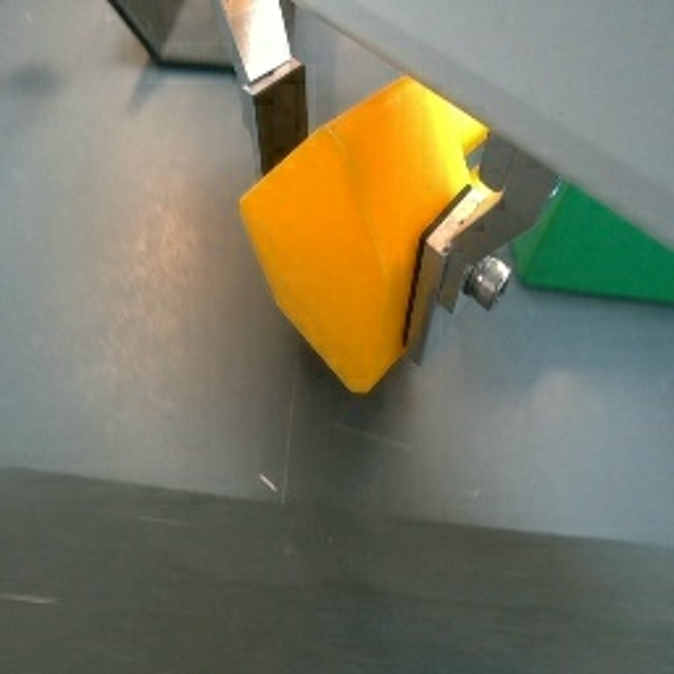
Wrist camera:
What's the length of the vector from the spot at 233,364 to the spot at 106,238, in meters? Around 0.084 meters.
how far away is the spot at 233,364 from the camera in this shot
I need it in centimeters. Around 16.5 centimeters.
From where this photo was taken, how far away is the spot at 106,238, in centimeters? Around 19.2 centimeters.
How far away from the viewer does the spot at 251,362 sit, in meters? Around 0.166 meters.
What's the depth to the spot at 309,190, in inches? Around 4.8 inches.
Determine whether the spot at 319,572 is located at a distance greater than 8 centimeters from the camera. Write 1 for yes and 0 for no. 1
